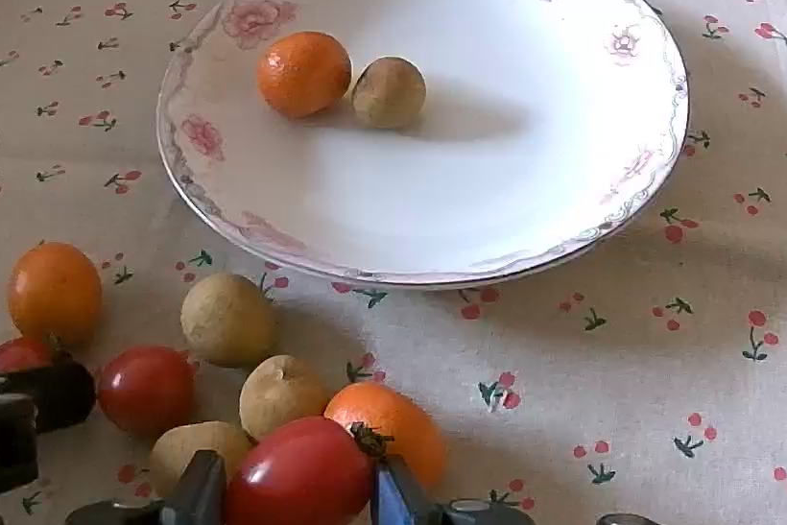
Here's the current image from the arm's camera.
For a two-finger grasp, how wide is the brown fruit at (389,93) (cm)? Round it. Format: JSON
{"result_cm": 3}
Could you work out the distance between the cherry-print cloth at (768,368) and the brown fruit at (389,93) (cm)? Round it. Format: JSON
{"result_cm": 16}
So which is further, the cherry-print cloth at (768,368) or the brown fruit at (389,93)? Format: JSON
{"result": "brown fruit"}
